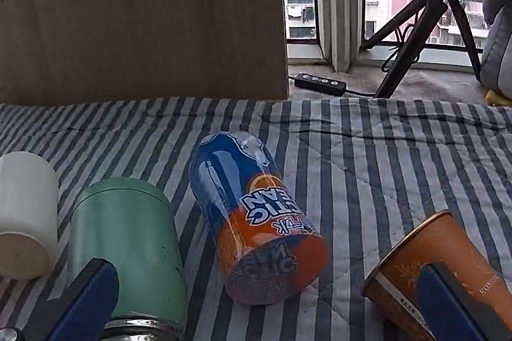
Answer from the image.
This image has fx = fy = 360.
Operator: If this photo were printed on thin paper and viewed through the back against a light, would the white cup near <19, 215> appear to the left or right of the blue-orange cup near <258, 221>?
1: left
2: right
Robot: 2
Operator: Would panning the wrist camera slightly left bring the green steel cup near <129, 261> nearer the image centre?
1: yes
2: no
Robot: 1
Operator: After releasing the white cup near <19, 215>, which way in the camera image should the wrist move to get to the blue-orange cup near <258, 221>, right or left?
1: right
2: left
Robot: 1
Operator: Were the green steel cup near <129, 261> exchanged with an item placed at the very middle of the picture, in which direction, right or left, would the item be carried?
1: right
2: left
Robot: 2
